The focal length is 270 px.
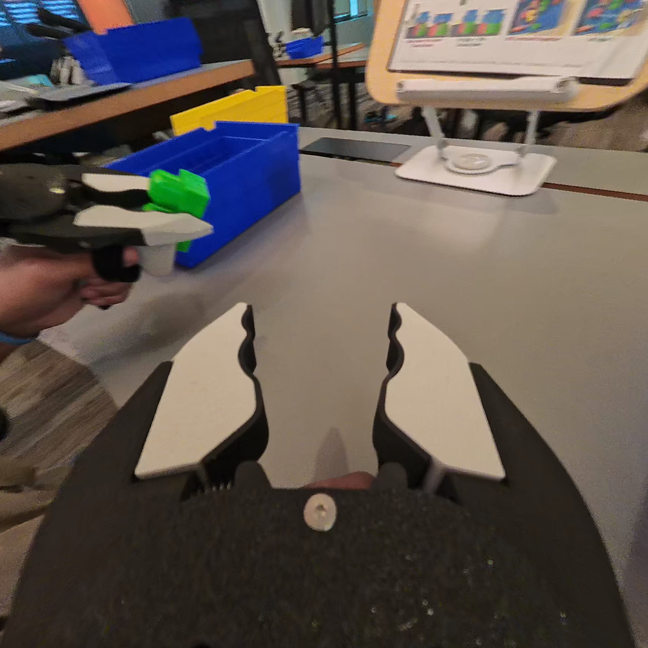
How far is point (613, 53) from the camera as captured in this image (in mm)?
279

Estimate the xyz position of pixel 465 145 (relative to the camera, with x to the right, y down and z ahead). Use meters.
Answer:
(0.291, -0.368, 0.561)

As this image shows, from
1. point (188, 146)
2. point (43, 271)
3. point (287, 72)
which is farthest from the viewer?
point (287, 72)

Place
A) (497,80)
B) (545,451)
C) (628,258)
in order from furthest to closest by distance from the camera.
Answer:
(497,80), (628,258), (545,451)

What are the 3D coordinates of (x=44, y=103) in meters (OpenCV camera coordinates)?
(-0.558, -0.439, 0.542)

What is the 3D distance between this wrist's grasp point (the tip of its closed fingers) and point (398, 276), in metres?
0.207

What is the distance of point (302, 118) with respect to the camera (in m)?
1.568

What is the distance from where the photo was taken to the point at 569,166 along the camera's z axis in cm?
44.5

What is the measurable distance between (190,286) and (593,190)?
0.582m

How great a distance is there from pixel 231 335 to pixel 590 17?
0.482 meters

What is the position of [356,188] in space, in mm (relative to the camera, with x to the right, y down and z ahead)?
(58, -244, 491)

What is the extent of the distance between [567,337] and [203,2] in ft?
6.913

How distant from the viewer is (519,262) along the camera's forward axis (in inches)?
12.30

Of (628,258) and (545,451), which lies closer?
(545,451)

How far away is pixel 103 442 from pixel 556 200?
0.537m

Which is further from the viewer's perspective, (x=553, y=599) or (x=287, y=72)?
(x=287, y=72)

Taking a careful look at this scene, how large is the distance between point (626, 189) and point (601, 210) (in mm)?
75

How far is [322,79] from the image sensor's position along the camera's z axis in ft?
9.985

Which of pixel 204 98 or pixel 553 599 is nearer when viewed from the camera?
pixel 553 599

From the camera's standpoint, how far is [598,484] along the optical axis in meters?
0.171

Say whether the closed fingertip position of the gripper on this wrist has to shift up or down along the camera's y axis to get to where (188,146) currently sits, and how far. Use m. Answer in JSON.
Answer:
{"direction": "up", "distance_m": 0.320}

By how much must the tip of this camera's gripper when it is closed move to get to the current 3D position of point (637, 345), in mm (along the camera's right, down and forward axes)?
(263, 27, 84)

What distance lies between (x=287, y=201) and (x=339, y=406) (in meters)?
0.406

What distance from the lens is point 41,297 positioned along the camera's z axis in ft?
0.731

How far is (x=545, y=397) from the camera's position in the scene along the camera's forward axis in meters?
0.210

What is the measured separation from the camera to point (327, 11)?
2.897 ft

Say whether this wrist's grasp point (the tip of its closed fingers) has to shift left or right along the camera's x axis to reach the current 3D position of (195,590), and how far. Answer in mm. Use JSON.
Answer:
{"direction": "left", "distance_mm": 19}
